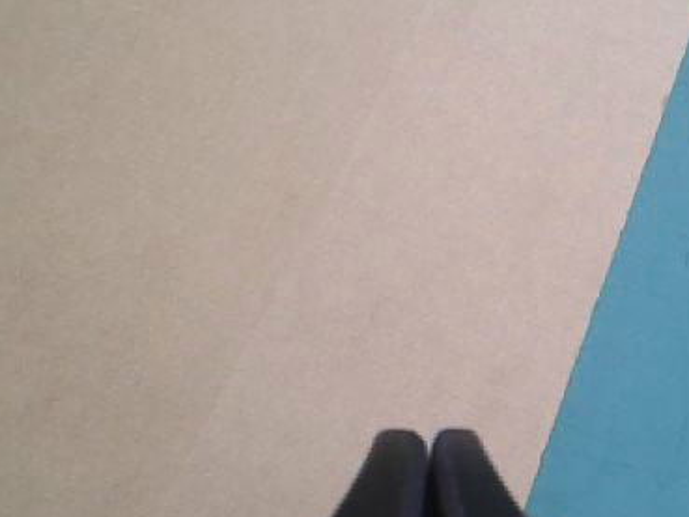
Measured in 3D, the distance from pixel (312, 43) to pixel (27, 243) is 123 mm.
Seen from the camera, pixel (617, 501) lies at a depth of 284 mm.
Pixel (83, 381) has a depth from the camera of 289 mm.
